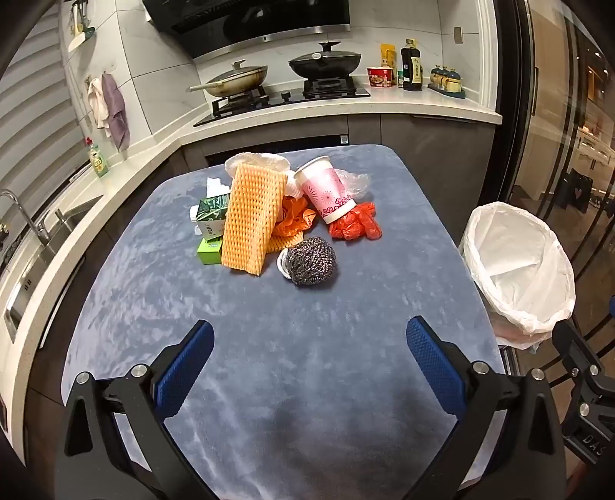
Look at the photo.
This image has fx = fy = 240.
Need depth of the steel scourer from the camera. Report lengths in centimeters. No need to be exact. Digits only. 26
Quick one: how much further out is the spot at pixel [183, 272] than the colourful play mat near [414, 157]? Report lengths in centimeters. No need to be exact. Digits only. no colourful play mat in this image
Work out which of the spot at pixel [330, 50] and the spot at pixel [284, 322] is closer to the camera. spot at pixel [284, 322]
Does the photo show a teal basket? no
Find the distance between the spot at pixel [123, 342] and the table near [268, 326]. Report lengths in centimeters. No need to be exact. Digits only. 23
Looking at this photo, what's the depth of the spot at pixel [122, 222]? Report lengths in centimeters. No need to be exact. Digits only. 55
